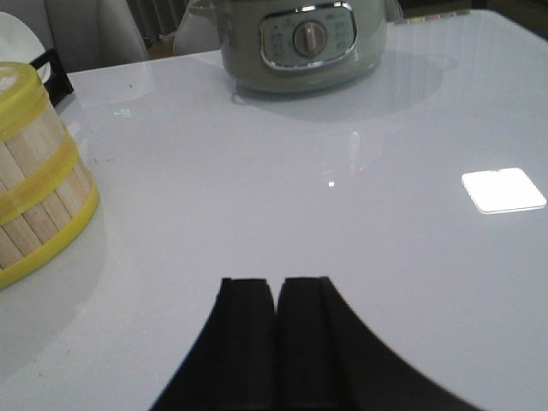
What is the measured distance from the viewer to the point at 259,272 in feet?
1.072

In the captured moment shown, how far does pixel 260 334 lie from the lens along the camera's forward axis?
91 mm

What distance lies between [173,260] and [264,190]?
0.115 metres

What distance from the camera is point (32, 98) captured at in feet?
1.218

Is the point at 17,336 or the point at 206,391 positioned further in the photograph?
the point at 17,336

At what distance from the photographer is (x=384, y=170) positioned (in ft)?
1.360

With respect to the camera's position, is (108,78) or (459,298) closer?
(459,298)

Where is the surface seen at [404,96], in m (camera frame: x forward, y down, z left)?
(0.547, -0.128, -0.172)

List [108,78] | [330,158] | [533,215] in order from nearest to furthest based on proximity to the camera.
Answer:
[533,215], [330,158], [108,78]

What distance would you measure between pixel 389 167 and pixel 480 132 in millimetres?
114

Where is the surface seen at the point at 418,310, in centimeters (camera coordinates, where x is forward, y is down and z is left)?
(28.1, 7.6, -9.7)

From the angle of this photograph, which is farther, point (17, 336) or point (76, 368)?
point (17, 336)

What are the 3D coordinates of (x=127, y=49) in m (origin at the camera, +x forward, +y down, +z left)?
(0.919, -0.317, 0.311)

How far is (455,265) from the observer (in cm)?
30.7

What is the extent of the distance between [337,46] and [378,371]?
1.677 ft

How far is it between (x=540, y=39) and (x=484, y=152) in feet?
1.120

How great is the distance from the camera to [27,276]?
375mm

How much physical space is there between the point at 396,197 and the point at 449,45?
40.4 cm

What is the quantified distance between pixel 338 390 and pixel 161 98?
66.2cm

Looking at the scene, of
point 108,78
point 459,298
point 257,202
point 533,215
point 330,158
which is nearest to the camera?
point 459,298

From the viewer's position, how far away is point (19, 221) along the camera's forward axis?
0.360 m

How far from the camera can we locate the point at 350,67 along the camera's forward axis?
0.559 meters

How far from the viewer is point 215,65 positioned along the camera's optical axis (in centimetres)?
77.1
